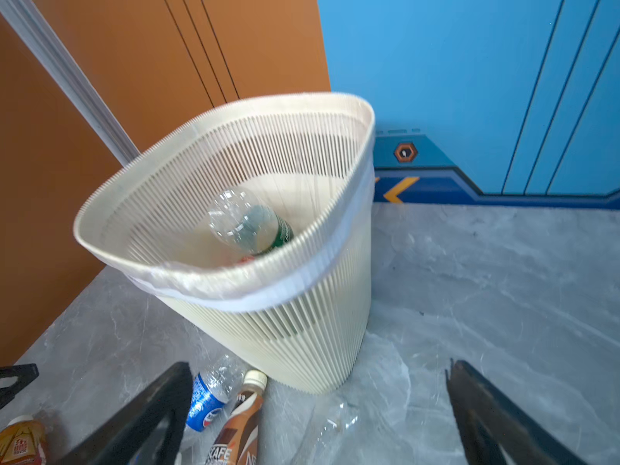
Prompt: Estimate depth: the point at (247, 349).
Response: ~263 millimetres

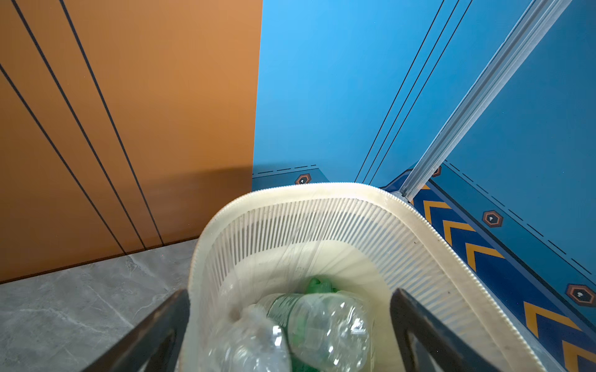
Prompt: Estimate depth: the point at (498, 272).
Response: ~572 millimetres

